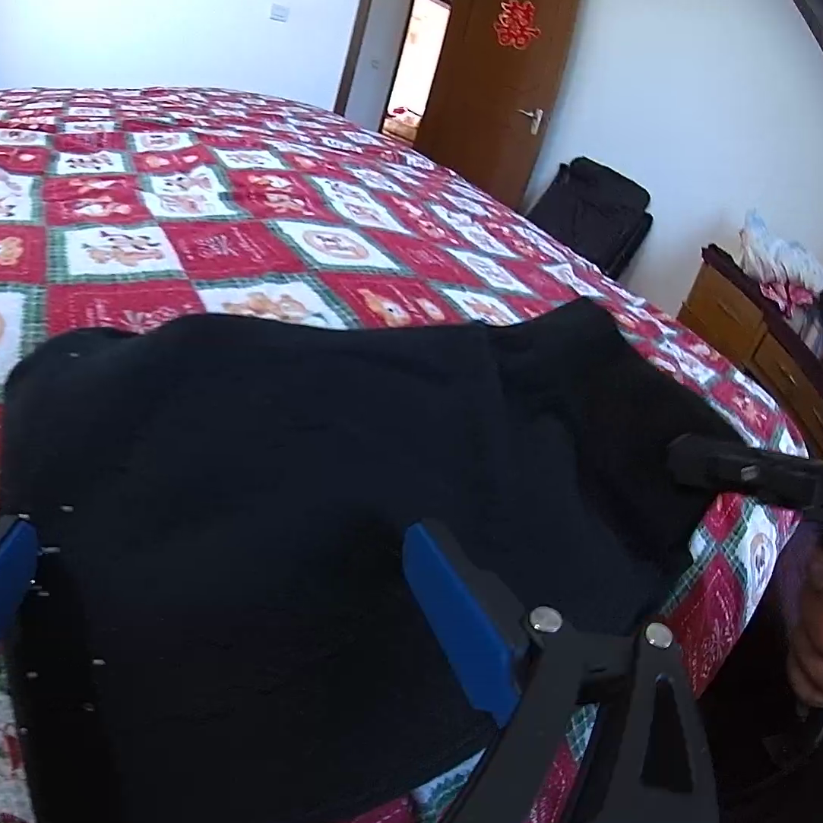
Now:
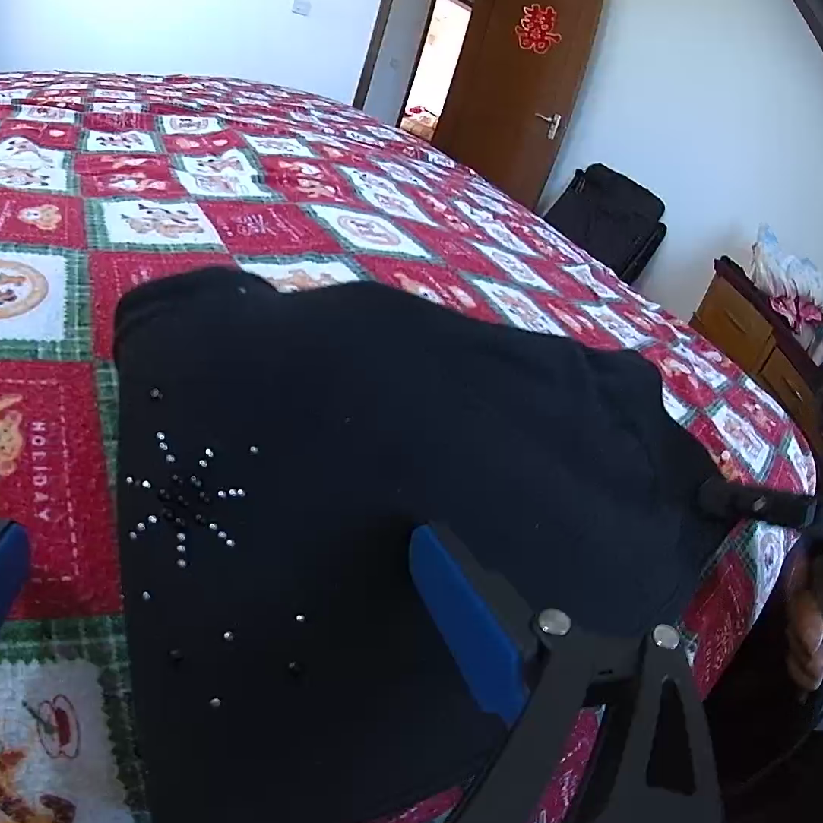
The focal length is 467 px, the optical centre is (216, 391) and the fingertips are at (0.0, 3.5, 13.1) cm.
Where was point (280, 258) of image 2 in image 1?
[240, 281]
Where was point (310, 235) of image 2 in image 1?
[273, 254]
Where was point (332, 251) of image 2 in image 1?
[294, 269]
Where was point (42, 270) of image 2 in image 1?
out of view
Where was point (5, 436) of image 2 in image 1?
out of view
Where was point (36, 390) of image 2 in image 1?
out of view
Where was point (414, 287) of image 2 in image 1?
[378, 303]
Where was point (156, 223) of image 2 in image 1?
[117, 251]
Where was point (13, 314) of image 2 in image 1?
out of view
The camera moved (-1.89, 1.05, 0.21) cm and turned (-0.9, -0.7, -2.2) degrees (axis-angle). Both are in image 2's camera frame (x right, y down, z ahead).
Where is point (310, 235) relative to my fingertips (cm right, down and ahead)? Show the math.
In image 1: (273, 254)
Lens distortion: too large to triangulate
Depth ≈ 31.4 cm
Right of the camera ≈ 6.7 cm
Down from the camera ≈ -11.1 cm
Offset = (right, down, depth) - fingertips = (6.7, -11.1, 31.4) - (0.0, 3.5, 13.1) = (6.7, -14.6, 18.3) cm
Between the fingers? no
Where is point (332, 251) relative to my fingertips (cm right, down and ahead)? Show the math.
In image 1: (294, 269)
Lens distortion: too large to triangulate
Depth ≈ 29.7 cm
Right of the camera ≈ 7.8 cm
Down from the camera ≈ -9.4 cm
Offset = (right, down, depth) - fingertips = (7.8, -9.4, 29.7) - (0.0, 3.5, 13.1) = (7.8, -12.9, 16.6) cm
Between the fingers? no
